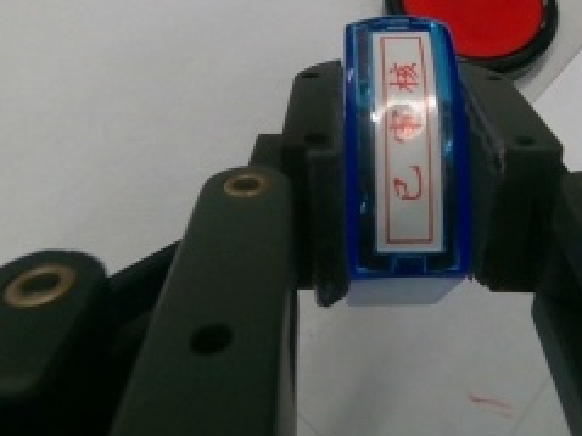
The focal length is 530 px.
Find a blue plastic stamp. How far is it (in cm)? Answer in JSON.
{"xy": [407, 225], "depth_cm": 9.9}
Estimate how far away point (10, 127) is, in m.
0.18
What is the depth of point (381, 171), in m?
0.10
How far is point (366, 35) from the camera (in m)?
0.11
